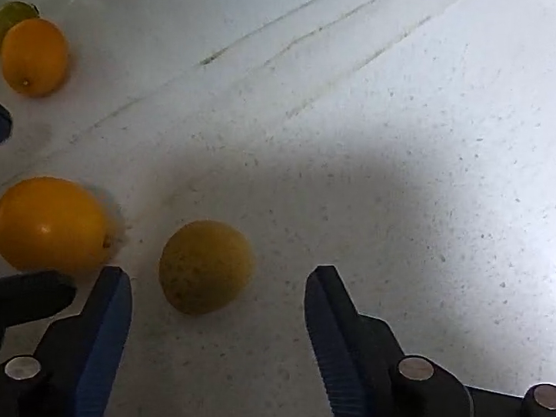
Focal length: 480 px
Q1. If the image were wrongly displayed as its mirror image, which way would one look from the dull yellow fruit at (208, 258) to find the orange at (46, 223), right or left?
A1. right

Q2. Someone behind the camera is looking at the orange at (46, 223). Which way should they turn their head to see the dull yellow fruit at (208, 258), right or left?
A2. right

